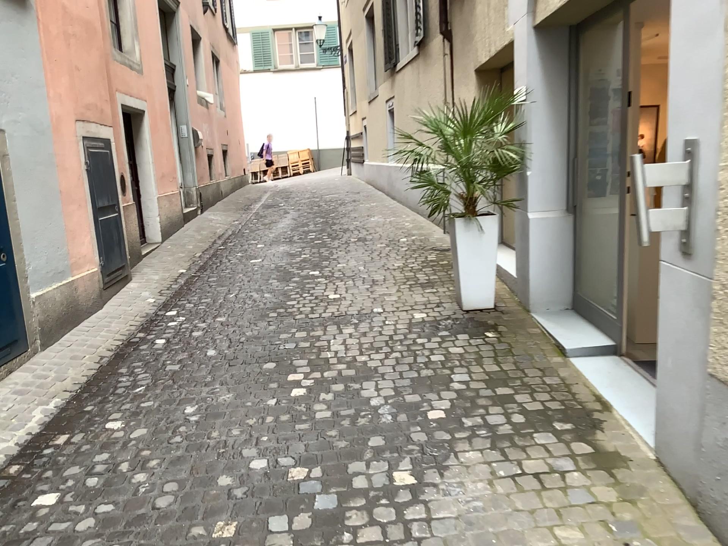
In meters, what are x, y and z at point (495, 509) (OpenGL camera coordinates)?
(0.51, -0.87, -2.24)

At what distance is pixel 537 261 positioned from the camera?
426cm

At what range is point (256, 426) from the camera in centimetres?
299

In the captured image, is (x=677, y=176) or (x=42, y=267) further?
(x=42, y=267)

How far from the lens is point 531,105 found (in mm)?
4133

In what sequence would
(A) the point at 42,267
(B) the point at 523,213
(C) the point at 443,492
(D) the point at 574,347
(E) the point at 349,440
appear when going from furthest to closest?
(B) the point at 523,213 → (A) the point at 42,267 → (D) the point at 574,347 → (E) the point at 349,440 → (C) the point at 443,492

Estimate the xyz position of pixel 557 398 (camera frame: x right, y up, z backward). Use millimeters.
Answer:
(1008, -630, -3059)

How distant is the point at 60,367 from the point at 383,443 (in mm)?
2299

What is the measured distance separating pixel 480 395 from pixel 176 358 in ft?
6.55

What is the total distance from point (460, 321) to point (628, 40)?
215 centimetres

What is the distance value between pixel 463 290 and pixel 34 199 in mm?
3012

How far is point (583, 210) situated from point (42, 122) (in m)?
3.81

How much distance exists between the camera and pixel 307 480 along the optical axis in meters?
2.50

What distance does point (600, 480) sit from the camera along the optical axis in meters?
2.36

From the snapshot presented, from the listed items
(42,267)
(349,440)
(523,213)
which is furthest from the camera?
(523,213)

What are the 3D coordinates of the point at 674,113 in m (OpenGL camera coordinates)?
(1.12, 0.57, -2.15)

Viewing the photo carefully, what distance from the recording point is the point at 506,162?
418 centimetres

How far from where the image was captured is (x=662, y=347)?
7.71ft

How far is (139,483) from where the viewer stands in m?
2.57

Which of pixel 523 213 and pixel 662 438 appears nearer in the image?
pixel 662 438

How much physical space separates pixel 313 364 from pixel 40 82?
2677 millimetres

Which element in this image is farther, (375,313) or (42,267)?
(375,313)

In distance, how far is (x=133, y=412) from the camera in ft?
10.6
